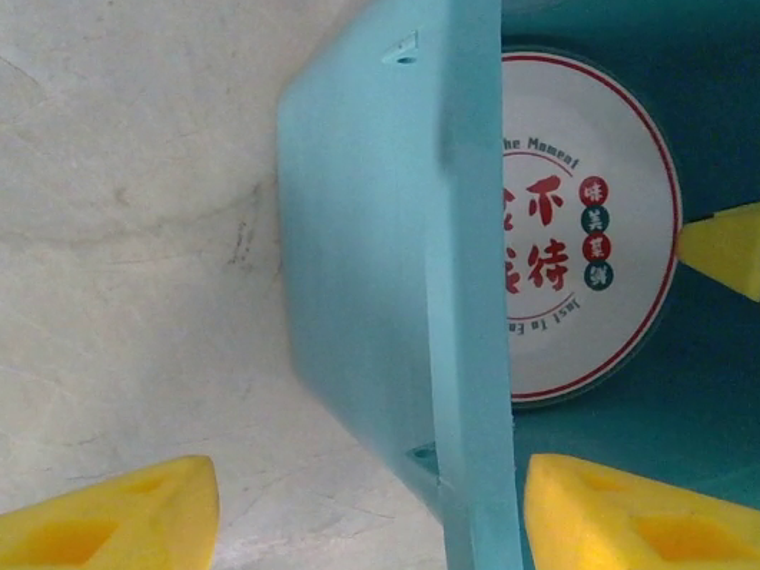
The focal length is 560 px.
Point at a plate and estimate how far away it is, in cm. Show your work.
Position in the image: (590, 195)
Edge pixels: (591, 68), (591, 384)
Apparent size = 384 − 68 = 316 px
Physical size ≈ 16.4 cm
Depth = focal length × physical size / apparent size = 560 × 16.4 / 316 = 29.1 cm
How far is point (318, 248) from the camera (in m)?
0.227
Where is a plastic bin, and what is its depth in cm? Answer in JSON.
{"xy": [710, 19], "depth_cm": 28.0}
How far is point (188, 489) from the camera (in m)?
0.080
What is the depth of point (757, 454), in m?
0.241
